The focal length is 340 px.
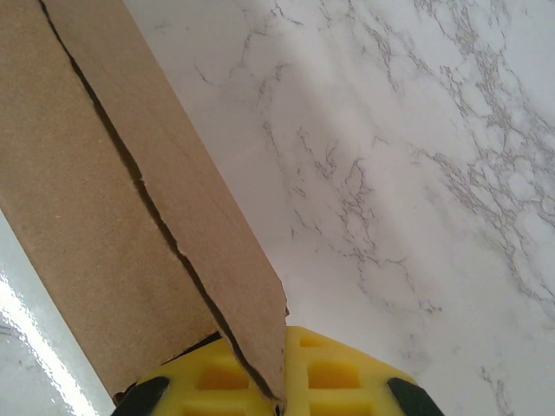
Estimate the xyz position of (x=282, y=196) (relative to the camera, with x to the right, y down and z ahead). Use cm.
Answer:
(0.4, -1.1, 26.9)

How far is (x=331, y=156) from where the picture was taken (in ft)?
0.933

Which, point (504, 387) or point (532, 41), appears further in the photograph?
point (532, 41)

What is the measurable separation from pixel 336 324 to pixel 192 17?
0.883ft

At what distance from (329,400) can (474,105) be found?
35.2cm

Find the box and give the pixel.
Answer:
(113, 199)

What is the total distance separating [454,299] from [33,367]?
0.320 metres

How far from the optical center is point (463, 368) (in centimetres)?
28.8

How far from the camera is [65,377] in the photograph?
0.218 metres

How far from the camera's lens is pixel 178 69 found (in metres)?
0.262

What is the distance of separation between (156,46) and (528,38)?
37.4 centimetres

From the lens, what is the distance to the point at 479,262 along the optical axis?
306 mm

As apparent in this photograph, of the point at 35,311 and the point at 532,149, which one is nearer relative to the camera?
the point at 35,311

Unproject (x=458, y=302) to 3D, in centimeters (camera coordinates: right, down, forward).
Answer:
(15.8, 8.0, 29.5)

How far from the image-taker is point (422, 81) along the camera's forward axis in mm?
317

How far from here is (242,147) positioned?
0.876 feet

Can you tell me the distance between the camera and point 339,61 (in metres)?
0.298
